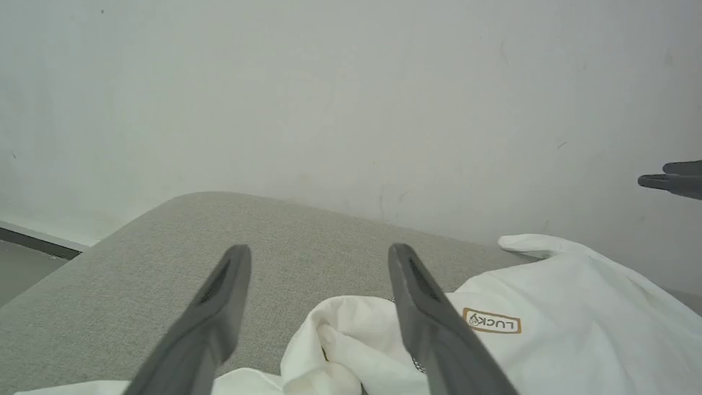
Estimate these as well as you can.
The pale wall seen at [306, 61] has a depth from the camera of 53.6 centimetres.
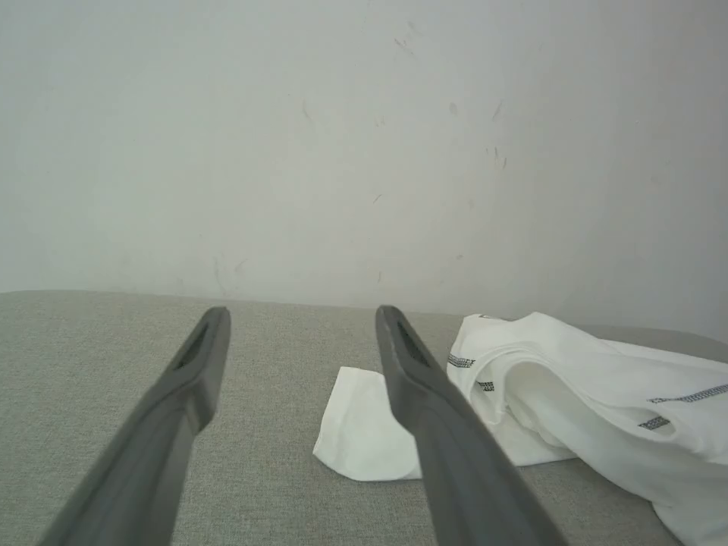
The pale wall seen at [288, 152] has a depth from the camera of 50.4 centimetres.
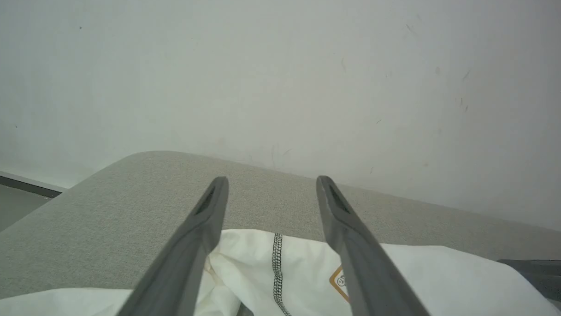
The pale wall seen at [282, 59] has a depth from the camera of 49.5 centimetres.
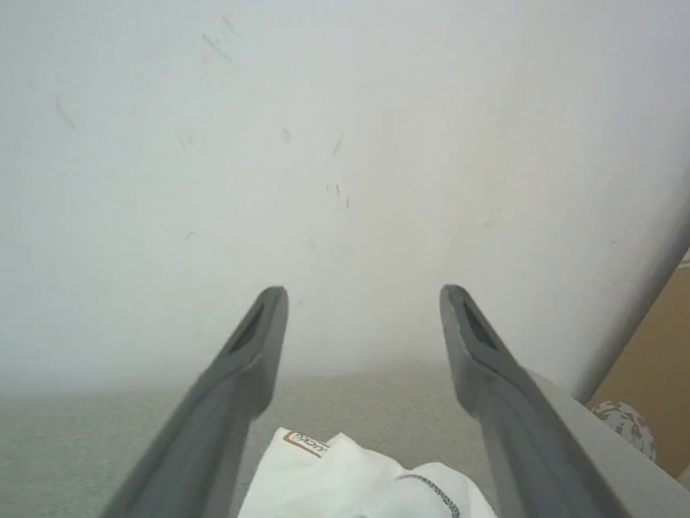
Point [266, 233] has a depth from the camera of 46.8 centimetres.
